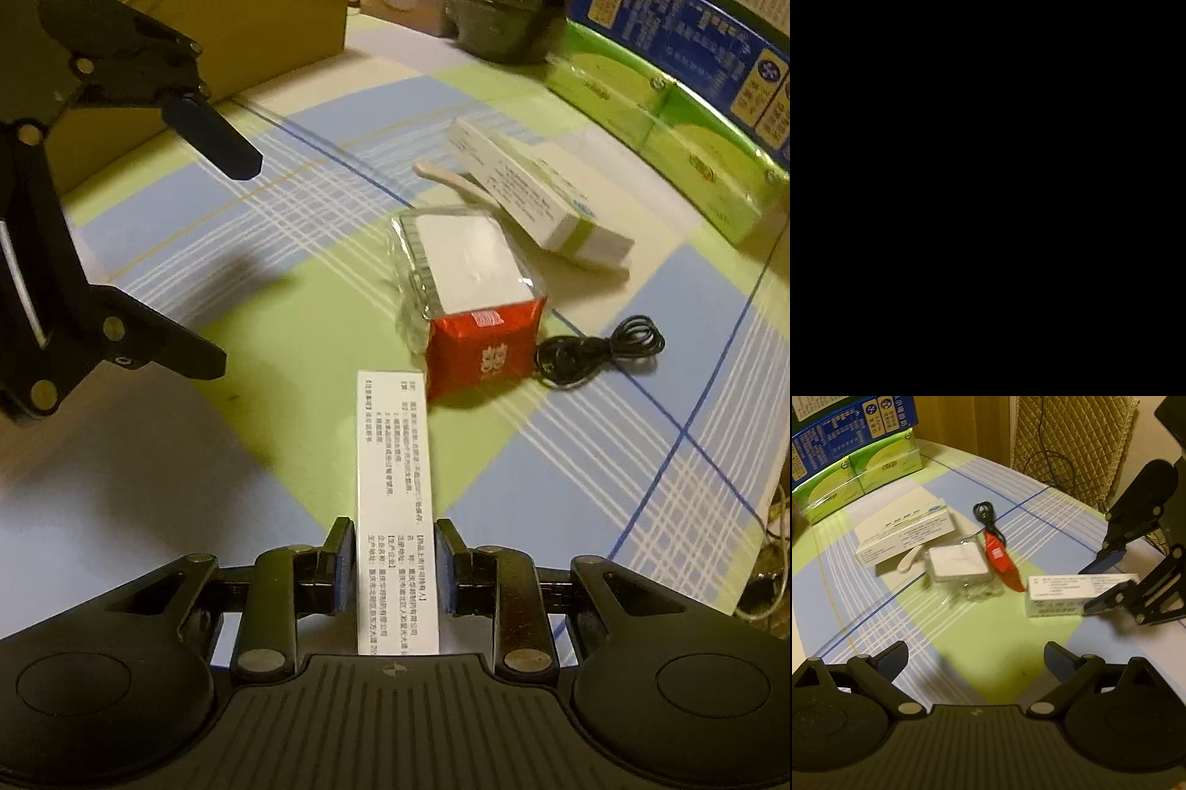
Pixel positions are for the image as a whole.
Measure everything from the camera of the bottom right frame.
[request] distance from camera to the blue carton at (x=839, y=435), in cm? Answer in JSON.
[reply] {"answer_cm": 25.6}
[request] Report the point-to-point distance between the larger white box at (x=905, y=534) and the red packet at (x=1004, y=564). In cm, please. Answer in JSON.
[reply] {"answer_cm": 11.6}
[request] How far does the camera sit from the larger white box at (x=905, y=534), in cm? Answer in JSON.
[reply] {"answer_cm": 23.9}
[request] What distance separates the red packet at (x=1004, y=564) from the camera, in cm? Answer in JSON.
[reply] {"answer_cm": 22.7}
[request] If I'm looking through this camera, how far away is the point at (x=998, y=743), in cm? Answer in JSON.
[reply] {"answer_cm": 4.7}
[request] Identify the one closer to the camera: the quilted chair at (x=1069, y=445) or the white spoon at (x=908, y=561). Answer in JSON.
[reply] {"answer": "white spoon"}
